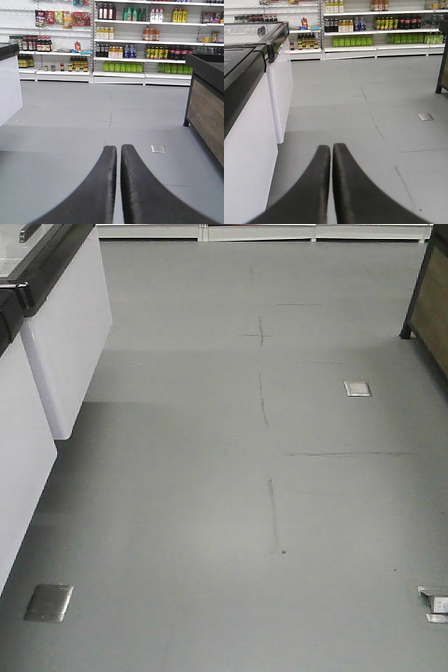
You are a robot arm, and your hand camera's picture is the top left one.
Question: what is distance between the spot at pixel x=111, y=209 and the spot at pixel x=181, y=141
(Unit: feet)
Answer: roughly 7.2 ft

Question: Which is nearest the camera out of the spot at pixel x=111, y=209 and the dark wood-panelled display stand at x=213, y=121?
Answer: the spot at pixel x=111, y=209

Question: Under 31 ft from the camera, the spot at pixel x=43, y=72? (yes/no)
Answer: yes

